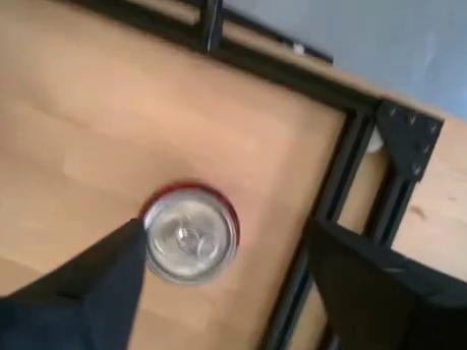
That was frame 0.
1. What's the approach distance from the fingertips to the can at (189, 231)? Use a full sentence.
In the gripper's forward direction, the gap from the tips to the can at (189, 231) measures 3.3 inches.
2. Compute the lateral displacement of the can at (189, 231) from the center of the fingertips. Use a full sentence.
Lining my fingers up with the can at (189, 231) takes a sideways move of 0.5 inches left.
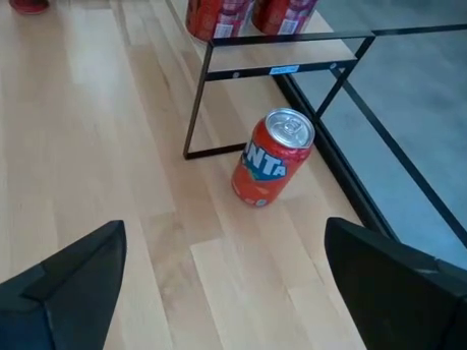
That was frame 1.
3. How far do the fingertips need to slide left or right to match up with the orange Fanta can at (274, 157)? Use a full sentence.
I need to move sideways to line up with the orange Fanta can at (274, 157), and the move is 2.8 inches right.
